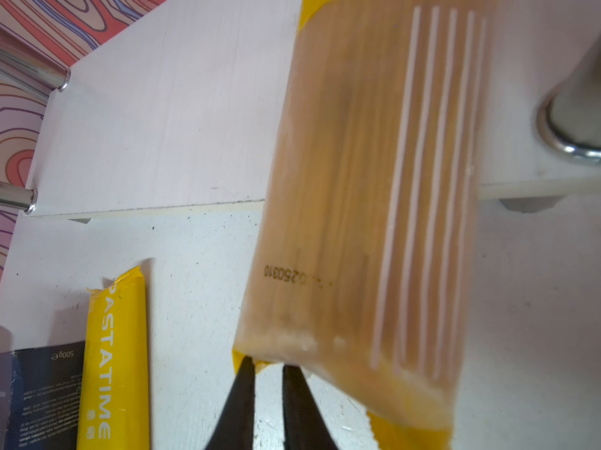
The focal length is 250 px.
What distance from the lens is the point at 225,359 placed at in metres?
0.196

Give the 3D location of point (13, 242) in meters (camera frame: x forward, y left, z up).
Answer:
(0.413, 0.559, -0.032)

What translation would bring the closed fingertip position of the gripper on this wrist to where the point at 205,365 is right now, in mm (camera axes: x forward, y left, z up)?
(108, 65, -60)

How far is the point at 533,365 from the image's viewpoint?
0.137 meters

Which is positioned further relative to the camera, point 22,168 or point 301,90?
point 22,168

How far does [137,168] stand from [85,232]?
8.63 inches

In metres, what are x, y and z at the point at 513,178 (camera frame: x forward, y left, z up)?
(0.101, -0.073, 0.015)

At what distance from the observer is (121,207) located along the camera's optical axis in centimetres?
18.8

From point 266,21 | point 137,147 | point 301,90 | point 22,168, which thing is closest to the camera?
point 301,90

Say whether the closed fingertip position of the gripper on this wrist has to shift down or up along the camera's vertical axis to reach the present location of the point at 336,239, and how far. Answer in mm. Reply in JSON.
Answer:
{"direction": "up", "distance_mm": 46}

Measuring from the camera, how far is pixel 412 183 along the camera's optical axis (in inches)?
3.23

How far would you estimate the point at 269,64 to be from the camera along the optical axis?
0.513ft

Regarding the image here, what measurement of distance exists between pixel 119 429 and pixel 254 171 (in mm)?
235

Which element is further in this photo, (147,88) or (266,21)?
(147,88)

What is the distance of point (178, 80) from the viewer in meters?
0.191

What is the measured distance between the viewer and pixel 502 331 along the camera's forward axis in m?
0.143

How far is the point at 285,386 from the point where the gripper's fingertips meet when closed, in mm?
19

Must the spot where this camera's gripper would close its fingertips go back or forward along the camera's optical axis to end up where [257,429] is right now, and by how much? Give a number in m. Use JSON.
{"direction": "forward", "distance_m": 0.083}

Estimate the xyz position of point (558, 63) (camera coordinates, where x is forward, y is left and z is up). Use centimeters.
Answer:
(10.2, -8.8, 5.3)

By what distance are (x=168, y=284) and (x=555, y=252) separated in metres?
0.273

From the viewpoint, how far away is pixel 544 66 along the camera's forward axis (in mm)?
104

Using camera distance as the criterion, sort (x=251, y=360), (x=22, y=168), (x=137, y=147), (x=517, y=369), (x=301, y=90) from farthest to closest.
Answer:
1. (x=22, y=168)
2. (x=137, y=147)
3. (x=517, y=369)
4. (x=301, y=90)
5. (x=251, y=360)

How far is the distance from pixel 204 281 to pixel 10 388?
0.189 meters

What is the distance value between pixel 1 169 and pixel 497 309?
81.0 centimetres

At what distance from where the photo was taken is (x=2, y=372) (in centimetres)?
19.6

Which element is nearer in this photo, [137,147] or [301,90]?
[301,90]
